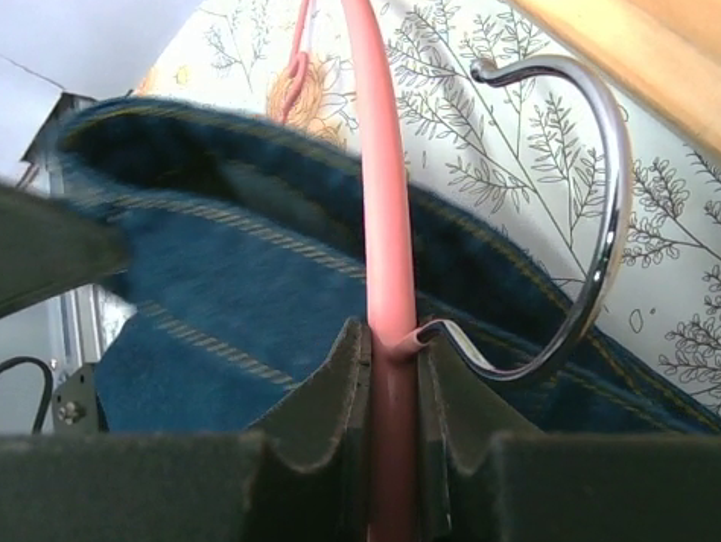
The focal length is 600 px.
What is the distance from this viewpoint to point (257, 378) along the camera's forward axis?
0.178 m

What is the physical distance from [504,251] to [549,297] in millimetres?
21

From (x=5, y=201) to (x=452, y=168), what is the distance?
15.0cm

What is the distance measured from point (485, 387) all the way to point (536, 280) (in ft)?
0.335

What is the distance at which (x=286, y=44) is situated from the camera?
1.038 ft

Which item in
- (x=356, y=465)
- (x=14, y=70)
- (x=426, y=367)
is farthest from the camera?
(x=14, y=70)

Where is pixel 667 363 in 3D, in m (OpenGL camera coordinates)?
(0.092, -0.028, -0.173)

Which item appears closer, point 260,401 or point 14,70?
point 260,401

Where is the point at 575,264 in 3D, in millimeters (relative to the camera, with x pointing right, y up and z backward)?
(72, 2, -195)

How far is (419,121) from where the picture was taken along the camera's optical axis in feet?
0.816

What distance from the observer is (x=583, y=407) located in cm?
16.6

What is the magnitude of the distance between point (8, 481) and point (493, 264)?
0.565 feet

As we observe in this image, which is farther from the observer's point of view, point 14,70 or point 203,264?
point 14,70

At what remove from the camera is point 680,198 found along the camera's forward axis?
0.570 feet

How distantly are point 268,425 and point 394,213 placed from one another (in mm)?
74

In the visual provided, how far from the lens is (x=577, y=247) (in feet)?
0.642

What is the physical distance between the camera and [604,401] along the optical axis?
6.50 inches

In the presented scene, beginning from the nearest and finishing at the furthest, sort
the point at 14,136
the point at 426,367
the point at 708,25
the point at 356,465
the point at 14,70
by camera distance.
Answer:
the point at 356,465
the point at 426,367
the point at 708,25
the point at 14,70
the point at 14,136

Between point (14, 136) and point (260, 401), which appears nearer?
point (260, 401)

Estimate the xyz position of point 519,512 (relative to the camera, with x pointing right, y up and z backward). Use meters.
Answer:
(0.009, -0.013, -0.033)

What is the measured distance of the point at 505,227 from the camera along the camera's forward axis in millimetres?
215

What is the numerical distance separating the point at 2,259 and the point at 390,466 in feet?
0.382

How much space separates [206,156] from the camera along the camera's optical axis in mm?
205
